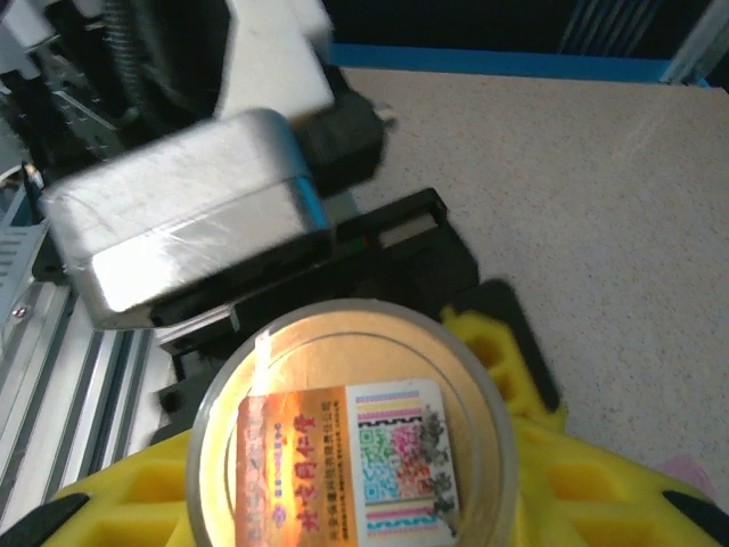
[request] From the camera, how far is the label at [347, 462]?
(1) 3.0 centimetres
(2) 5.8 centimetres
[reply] (2) 5.8 centimetres
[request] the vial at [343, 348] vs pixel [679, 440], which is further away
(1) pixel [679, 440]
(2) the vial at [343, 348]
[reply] (1) pixel [679, 440]
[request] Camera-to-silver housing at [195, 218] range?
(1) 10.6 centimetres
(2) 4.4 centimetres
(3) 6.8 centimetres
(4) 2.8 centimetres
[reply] (3) 6.8 centimetres
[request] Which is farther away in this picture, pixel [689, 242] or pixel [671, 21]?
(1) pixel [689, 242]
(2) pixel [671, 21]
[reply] (2) pixel [671, 21]
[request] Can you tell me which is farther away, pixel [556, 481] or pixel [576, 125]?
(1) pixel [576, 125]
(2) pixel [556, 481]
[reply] (1) pixel [576, 125]
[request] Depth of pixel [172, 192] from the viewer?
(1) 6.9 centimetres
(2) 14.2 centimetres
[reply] (1) 6.9 centimetres
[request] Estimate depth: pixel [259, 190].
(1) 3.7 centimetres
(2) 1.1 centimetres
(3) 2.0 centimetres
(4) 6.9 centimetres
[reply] (4) 6.9 centimetres
